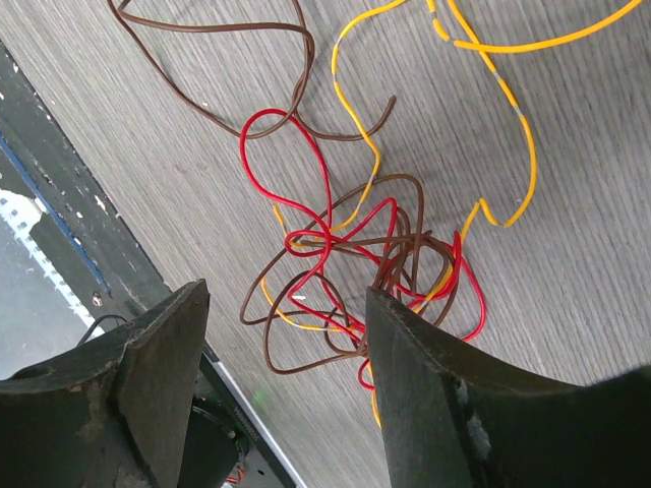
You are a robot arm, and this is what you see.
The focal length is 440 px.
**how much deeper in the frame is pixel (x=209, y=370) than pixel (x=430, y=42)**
6.3in.

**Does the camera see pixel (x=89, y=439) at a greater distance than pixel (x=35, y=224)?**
no

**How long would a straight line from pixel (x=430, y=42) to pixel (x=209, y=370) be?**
It's about 10.1in.

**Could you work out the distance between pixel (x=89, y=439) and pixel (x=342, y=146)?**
~5.9in

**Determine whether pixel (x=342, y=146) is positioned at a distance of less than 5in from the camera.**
no

